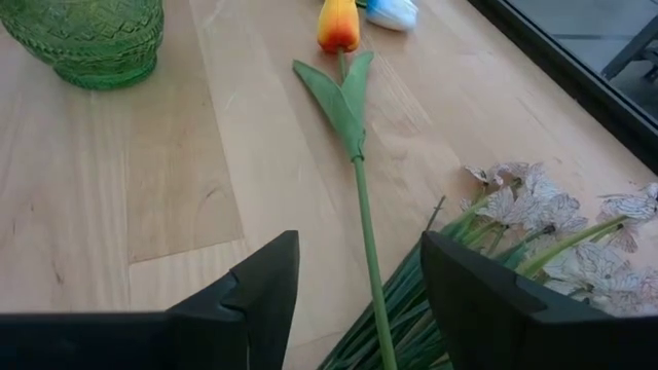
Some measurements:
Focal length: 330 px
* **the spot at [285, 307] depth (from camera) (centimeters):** 8.5
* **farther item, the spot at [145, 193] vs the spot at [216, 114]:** spot at [216, 114]
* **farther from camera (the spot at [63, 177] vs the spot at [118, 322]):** spot at [63, 177]
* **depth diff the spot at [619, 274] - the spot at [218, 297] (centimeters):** 7.4
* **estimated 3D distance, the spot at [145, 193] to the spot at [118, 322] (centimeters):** 13.7
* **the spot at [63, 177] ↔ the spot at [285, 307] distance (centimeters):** 13.5
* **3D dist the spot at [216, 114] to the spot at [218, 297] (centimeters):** 15.3
